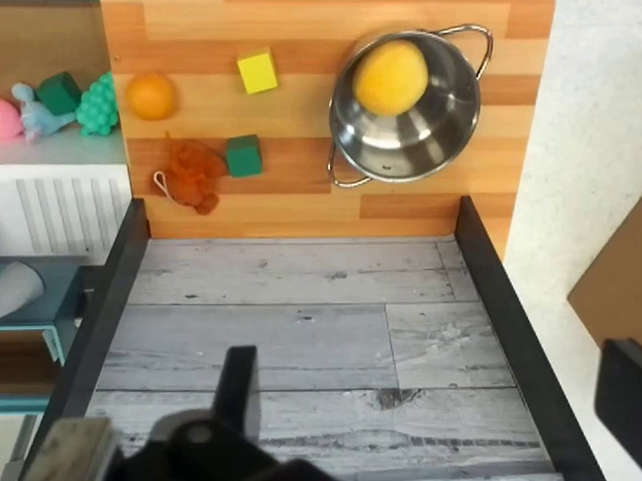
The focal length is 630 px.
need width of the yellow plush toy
6.8 centimetres
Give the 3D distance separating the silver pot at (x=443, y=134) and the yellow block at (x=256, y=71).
18.0 centimetres
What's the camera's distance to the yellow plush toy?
54.3 centimetres
